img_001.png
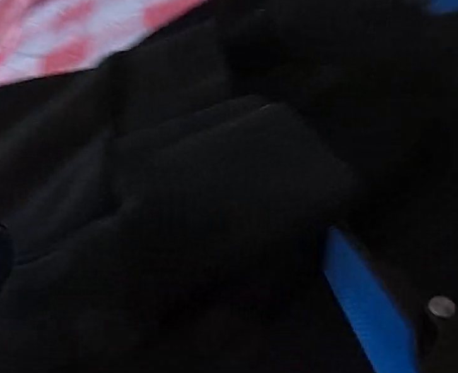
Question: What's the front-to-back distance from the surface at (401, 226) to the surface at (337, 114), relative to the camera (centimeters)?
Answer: 3.6 centimeters

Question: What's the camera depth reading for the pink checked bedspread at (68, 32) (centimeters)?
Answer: 37.2 centimeters

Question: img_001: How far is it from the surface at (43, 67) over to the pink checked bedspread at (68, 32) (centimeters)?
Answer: 6.4 centimeters

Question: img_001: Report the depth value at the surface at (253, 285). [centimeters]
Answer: 13.0 centimeters

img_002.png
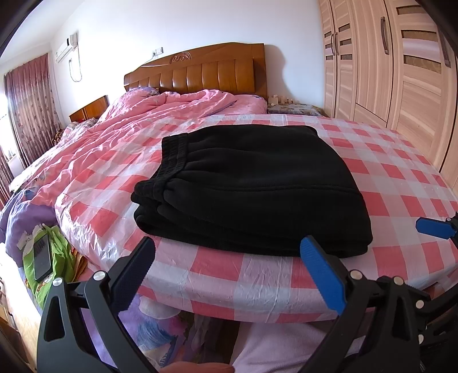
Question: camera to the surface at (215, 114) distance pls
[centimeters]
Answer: 106.3 centimeters

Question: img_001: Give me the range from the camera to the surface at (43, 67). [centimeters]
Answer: 33.5 centimeters

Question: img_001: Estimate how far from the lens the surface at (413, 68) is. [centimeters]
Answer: 19.1 centimeters

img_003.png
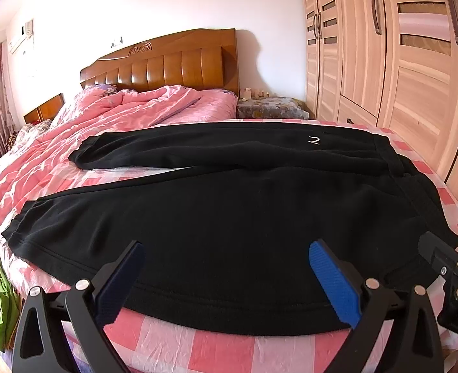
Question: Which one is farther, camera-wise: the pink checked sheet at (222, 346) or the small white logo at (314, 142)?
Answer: the small white logo

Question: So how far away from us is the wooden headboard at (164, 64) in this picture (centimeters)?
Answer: 144.7 centimeters

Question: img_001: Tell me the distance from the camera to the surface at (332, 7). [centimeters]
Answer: 22.8 centimeters

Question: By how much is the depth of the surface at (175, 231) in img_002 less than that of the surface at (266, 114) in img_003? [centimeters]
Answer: 119.3 centimeters

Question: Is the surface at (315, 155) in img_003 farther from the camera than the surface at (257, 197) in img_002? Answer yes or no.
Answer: yes

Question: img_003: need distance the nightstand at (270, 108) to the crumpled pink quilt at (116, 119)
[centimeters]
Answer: 105.0 centimeters

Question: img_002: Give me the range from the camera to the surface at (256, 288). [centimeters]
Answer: 15.9 centimeters

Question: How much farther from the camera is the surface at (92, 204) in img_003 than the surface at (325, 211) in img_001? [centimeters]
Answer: 17.6 centimeters

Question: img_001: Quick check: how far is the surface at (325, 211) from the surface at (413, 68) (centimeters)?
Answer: 12.1 centimeters

